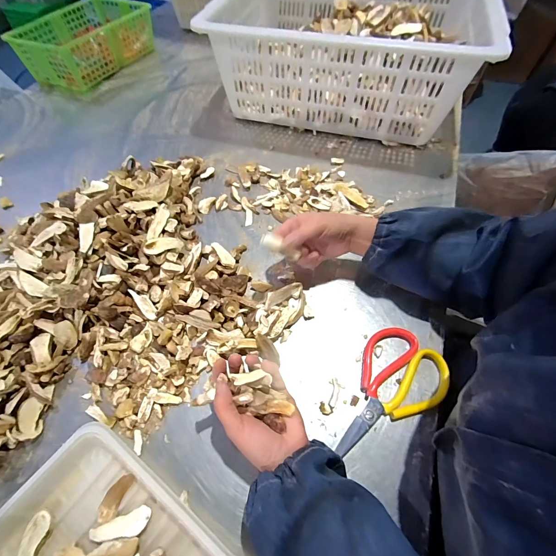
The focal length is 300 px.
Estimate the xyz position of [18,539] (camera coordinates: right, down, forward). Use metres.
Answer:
(-0.257, 0.259, 0.276)

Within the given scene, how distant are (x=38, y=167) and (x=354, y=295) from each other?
2.250 feet

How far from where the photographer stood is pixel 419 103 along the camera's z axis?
58.6 cm

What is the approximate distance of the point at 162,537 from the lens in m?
0.282

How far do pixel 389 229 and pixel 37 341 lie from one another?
1.552 feet

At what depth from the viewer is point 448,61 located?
508 mm

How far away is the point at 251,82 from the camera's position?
0.650m

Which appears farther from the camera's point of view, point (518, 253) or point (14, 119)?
point (14, 119)

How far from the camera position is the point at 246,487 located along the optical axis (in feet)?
1.032

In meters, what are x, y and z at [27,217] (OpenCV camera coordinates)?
(-0.444, -0.106, 0.510)

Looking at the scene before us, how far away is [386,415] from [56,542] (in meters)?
0.366

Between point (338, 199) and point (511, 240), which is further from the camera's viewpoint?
point (338, 199)

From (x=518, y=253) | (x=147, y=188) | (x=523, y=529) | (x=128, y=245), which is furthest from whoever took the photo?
(x=147, y=188)

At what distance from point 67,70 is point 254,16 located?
50.0 cm

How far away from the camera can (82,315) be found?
0.385 meters

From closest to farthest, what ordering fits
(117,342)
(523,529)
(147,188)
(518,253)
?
(523,529) < (518,253) < (117,342) < (147,188)

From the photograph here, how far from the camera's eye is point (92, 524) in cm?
28.0

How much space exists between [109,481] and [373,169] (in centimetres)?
65.1

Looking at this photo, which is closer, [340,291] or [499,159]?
[340,291]

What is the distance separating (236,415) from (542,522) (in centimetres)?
22.4

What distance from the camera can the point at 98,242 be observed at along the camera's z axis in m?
0.425

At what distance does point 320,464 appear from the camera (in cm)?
27.2

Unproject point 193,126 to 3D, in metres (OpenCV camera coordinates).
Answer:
(-0.203, -0.356, 0.711)
